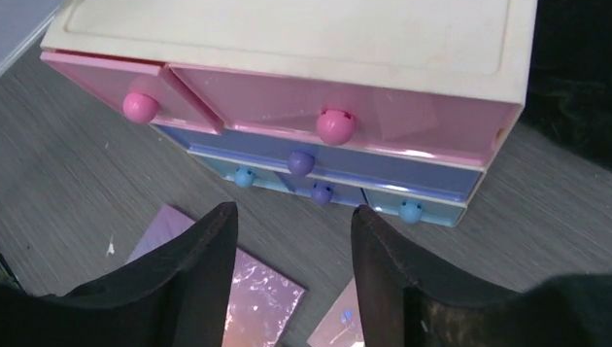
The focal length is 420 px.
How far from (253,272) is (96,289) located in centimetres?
32.0

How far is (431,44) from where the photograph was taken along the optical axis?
163 millimetres

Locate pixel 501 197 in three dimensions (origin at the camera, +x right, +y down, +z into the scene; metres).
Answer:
(0.170, 0.021, 0.367)

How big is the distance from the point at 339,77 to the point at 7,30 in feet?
2.053

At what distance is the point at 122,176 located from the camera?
461 mm

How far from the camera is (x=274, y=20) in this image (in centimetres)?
18.5

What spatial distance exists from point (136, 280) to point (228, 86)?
135mm

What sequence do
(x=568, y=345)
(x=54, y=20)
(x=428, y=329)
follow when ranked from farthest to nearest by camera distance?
1. (x=54, y=20)
2. (x=428, y=329)
3. (x=568, y=345)

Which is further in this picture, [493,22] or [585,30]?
[585,30]

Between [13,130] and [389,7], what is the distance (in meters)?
0.532

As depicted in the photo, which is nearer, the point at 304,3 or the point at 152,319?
the point at 152,319

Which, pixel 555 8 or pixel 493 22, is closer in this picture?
pixel 493 22

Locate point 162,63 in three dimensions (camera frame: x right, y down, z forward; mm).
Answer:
(-68, -52, 196)

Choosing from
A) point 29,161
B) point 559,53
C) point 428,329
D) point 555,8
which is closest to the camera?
point 428,329

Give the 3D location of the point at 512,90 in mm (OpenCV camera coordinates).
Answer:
(74, -30, 150)

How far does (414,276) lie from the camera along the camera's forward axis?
0.082 m

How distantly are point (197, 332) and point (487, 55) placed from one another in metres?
0.136

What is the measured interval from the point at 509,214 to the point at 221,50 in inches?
11.41

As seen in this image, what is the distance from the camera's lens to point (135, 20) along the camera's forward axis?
20.5 centimetres

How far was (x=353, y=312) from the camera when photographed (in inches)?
14.10

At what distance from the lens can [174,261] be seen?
9.1cm

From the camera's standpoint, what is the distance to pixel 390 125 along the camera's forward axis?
0.197 m

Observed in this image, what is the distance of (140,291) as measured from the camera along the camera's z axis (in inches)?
2.79
